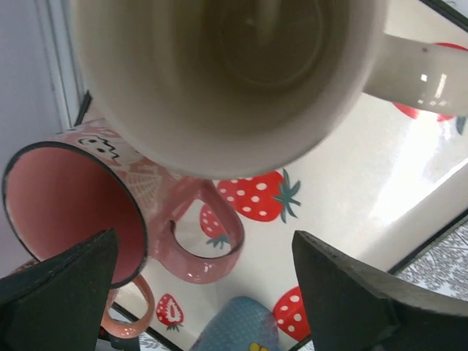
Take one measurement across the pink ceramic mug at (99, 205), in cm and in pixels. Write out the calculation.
Physical size ≈ 12.1 cm
Edges: (13, 156), (222, 276)
Size in pixels = √((222 - 13)² + (276 - 156)²) = 241 px
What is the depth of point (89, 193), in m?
0.23
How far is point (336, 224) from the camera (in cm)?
25.5
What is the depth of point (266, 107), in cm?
18.8
